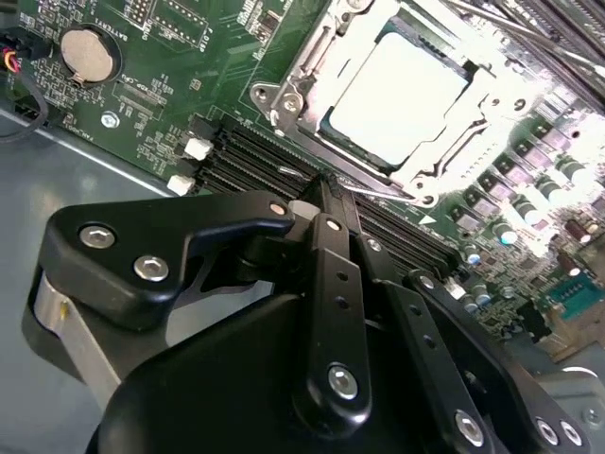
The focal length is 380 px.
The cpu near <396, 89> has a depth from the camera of 0.149 m.
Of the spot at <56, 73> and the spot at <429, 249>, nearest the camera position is the spot at <56, 73>.
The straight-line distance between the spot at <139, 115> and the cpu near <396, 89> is 0.112 m.
